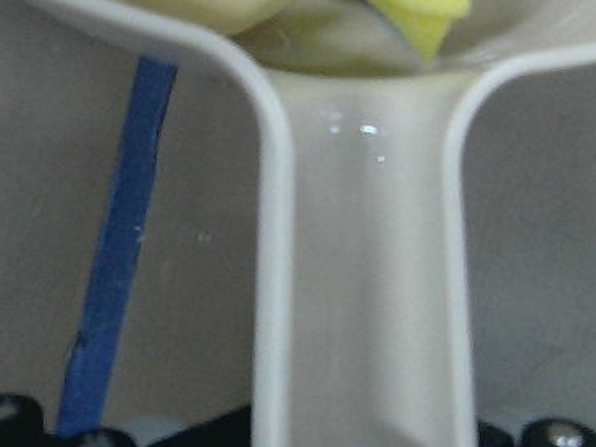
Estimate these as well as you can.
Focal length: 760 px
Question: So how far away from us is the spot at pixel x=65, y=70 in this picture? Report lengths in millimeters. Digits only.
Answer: 181

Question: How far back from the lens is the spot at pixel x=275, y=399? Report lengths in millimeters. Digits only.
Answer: 115

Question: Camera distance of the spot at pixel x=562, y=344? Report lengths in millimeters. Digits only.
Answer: 202

